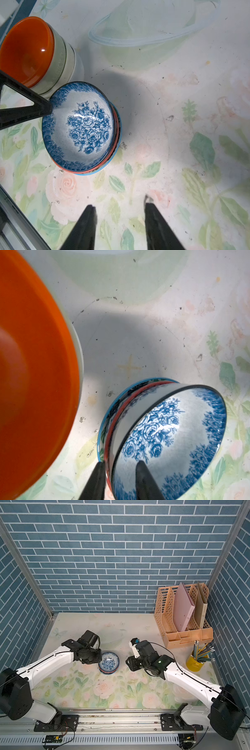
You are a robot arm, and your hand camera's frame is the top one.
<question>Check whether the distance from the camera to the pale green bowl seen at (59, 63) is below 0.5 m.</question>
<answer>yep</answer>
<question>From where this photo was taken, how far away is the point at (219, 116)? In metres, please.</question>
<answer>0.222 m</answer>
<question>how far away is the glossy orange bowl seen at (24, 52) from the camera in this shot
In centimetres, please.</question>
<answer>23.6 cm</answer>
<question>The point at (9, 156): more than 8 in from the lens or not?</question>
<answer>yep</answer>
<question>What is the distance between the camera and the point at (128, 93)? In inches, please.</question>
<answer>11.0 in</answer>
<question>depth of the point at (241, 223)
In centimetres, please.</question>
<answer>18.5 cm</answer>
